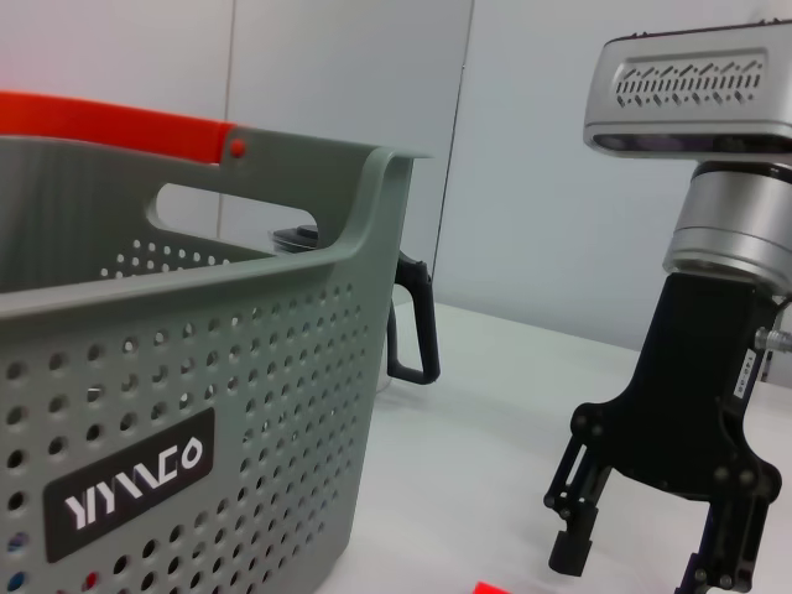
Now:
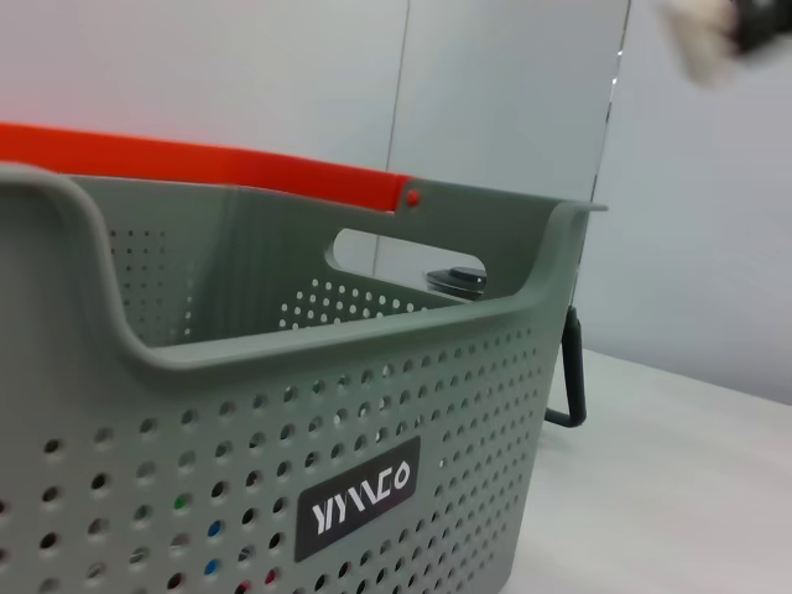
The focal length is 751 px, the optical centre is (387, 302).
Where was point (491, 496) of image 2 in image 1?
[316, 465]
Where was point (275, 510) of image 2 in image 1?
[11, 507]
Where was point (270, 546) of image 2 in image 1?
[9, 548]
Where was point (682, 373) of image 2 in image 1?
[540, 325]
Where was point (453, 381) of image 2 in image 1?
[256, 344]
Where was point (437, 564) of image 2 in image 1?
[250, 544]
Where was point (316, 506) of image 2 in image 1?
[70, 499]
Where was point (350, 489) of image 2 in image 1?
[119, 475]
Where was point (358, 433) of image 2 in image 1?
[124, 411]
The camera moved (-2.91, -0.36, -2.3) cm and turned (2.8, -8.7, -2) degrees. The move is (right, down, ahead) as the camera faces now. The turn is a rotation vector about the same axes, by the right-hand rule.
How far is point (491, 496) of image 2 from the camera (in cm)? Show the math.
In image 1: (316, 465)
Lens distortion: small
Without the rotation = (316, 465) rotated by (-2.8, 8.7, 2) degrees = (424, 503)
Parallax in x = 424 - 491 = -67 px
Pixels from centre = 424 - 387 = 37 px
Depth = (focal length * move right - pixels from centre * move ahead) / parallax = (751 * (-2.91) - 37 * (-2.3)) / (-67) = (-2185.41 - (-85.1)) / (-67) = -2100.31 / (-67) = 31.3 cm
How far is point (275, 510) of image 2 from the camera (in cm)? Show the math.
In image 1: (11, 507)
Lens distortion: small
Without the rotation = (11, 507) rotated by (-2.8, 8.7, 2) degrees = (133, 522)
Parallax in x = 133 - 275 = -142 px
Pixels from centre = 133 - 387 = -254 px
Depth = (focal length * move right - pixels from centre * move ahead) / parallax = (751 * (-2.91) - (-254) * (-2.3)) / (-142) = (-2185.41 - 584.2) / (-142) = -2769.61 / (-142) = 19.5 cm
